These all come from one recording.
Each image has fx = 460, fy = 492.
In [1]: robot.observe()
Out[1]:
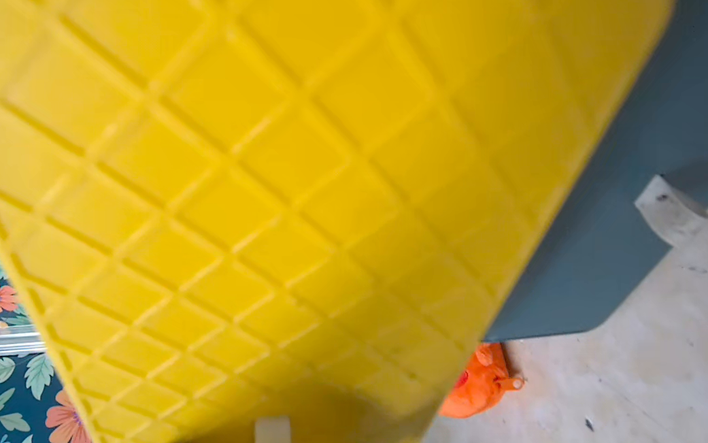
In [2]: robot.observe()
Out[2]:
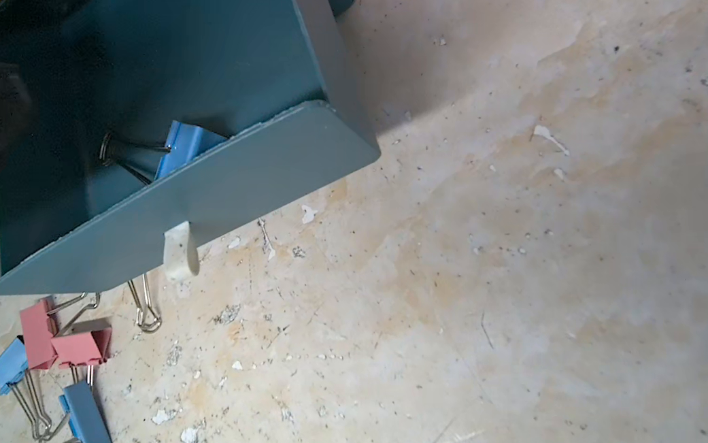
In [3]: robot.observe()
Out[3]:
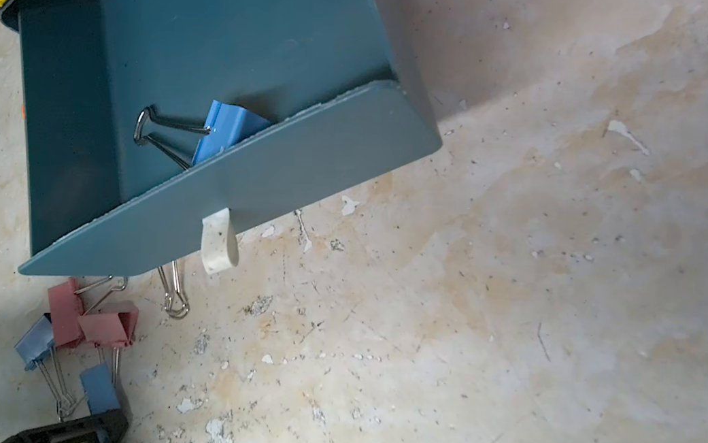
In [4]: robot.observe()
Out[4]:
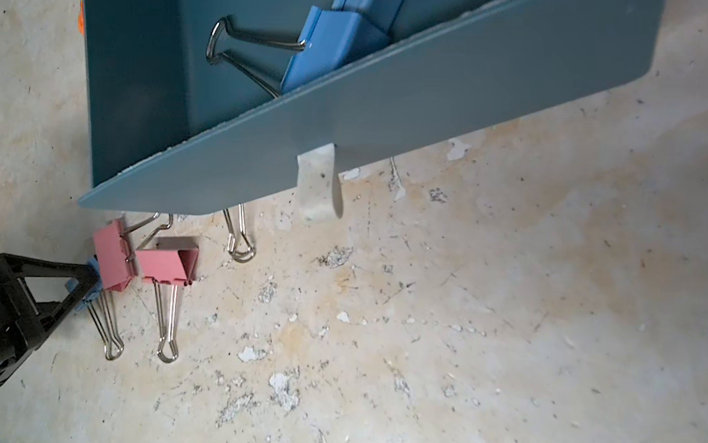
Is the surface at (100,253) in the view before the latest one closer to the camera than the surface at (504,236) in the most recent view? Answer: Yes.
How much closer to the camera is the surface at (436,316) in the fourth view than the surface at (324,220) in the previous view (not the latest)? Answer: 4.5 cm.
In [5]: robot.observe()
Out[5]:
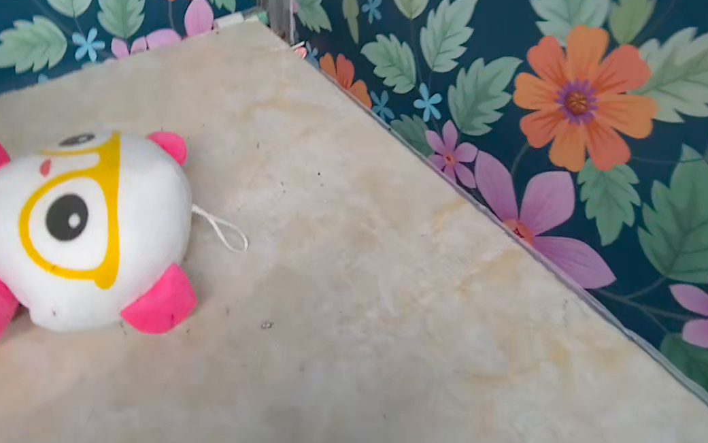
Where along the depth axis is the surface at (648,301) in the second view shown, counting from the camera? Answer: 22.4 cm.
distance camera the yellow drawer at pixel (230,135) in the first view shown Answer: 5.0 cm.
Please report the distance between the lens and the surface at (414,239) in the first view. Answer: 6.8 cm.
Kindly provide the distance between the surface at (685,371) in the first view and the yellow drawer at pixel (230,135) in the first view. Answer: 24.7 cm.
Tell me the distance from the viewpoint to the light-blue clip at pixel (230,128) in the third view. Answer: 19.1 cm.
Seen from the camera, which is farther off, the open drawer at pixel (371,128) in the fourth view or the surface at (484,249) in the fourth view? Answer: The surface at (484,249) in the fourth view.
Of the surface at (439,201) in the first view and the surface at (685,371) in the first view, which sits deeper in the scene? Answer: The surface at (685,371) in the first view.
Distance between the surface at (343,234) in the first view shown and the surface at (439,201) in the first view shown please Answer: 1.3 cm.
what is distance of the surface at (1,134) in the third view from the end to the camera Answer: 46.4 cm.
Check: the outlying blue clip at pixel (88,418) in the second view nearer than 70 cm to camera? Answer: Yes.
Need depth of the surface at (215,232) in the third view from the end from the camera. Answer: 18.1 cm.
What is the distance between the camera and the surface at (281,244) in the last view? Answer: 30.7 cm.
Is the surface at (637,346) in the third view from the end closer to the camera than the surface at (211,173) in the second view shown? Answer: No.
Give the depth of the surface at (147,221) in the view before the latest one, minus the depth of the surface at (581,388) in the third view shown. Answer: 12.2 cm.
